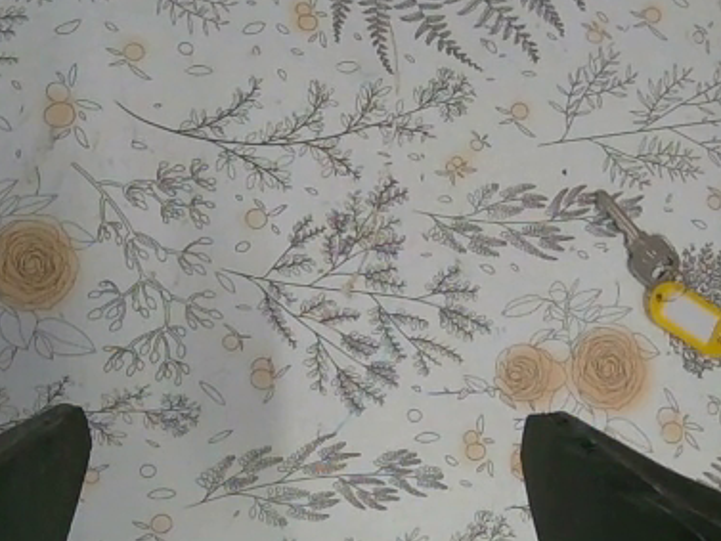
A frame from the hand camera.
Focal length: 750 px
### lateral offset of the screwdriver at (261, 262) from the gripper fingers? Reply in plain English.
I can't find the screwdriver in this picture.

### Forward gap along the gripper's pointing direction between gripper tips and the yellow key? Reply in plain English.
About 14.7 cm, forward only.

